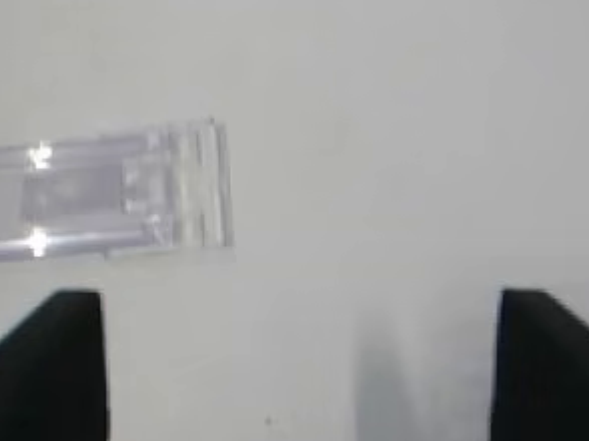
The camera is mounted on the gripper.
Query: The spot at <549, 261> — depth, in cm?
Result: That's 29.6 centimetres.
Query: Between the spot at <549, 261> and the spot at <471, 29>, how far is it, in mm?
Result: It's about 78 millimetres.
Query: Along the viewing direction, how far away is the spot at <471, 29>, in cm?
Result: I'd estimate 31.0 centimetres.
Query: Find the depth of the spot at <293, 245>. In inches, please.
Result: The spot at <293, 245> sits about 11.7 inches away.
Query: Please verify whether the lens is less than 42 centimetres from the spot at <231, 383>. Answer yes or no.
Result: yes
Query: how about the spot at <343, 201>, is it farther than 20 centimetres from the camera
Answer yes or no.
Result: yes
